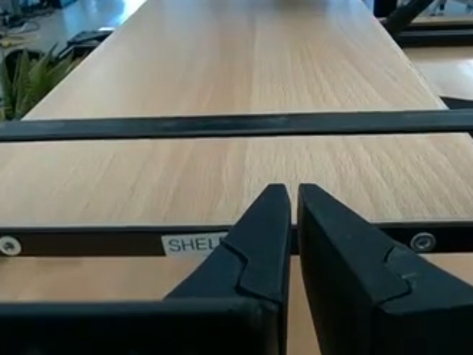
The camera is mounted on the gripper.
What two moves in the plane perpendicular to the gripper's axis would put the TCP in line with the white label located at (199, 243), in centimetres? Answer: Left by 2.4 cm and down by 2.7 cm.
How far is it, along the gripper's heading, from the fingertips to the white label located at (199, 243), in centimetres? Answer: 2.1 cm.
